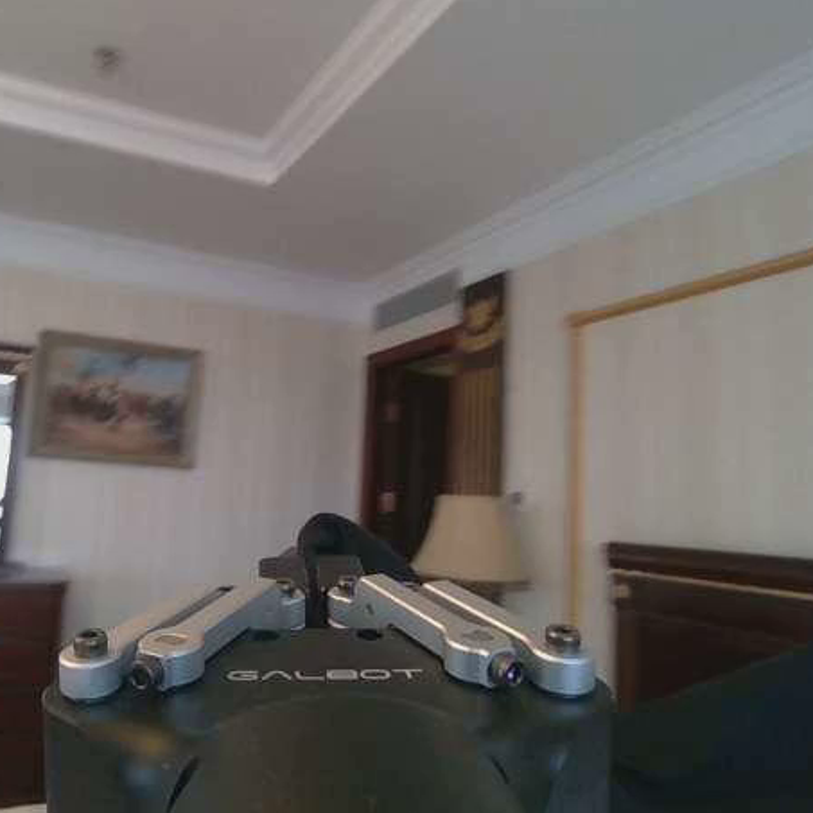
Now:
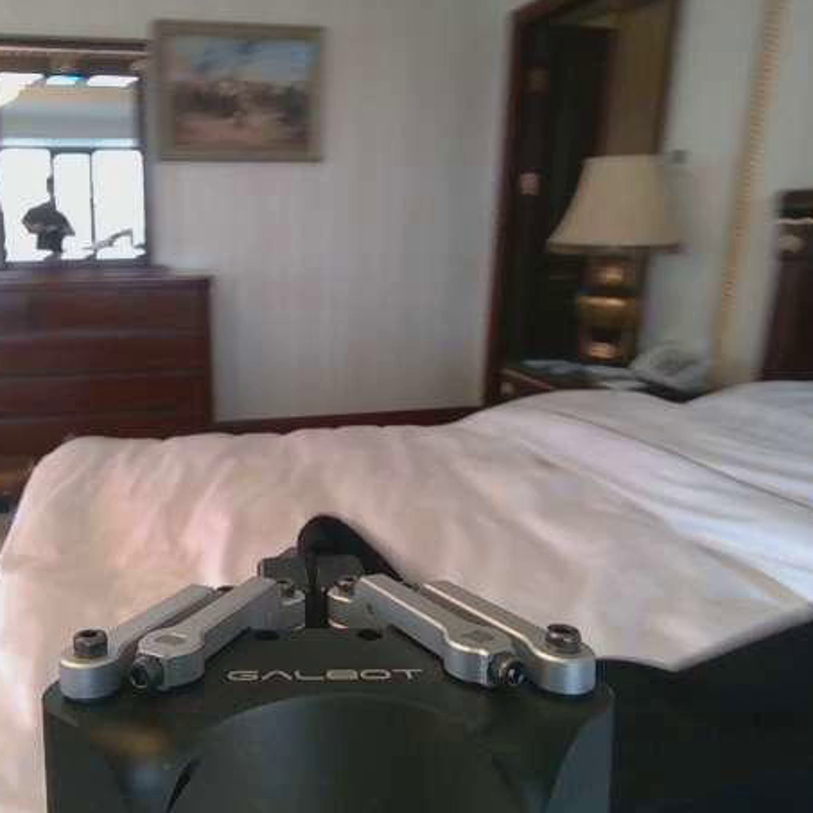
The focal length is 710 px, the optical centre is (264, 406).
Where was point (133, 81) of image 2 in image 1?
[14, 381]
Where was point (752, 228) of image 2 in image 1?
[587, 573]
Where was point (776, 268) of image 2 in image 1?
[613, 613]
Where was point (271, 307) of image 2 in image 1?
[130, 613]
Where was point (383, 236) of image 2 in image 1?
[249, 543]
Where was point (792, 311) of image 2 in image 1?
[633, 659]
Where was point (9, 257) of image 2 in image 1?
out of view
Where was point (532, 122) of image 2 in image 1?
[388, 448]
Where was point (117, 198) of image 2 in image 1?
out of view
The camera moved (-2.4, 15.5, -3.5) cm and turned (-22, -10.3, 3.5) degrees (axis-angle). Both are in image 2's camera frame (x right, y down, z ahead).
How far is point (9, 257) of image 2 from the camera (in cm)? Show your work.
Same point in image 1: out of view, so can't triangulate
Depth ≈ 325.6 cm
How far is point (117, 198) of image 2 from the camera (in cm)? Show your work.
Same point in image 1: out of view, so can't triangulate
Depth ≈ 330.0 cm
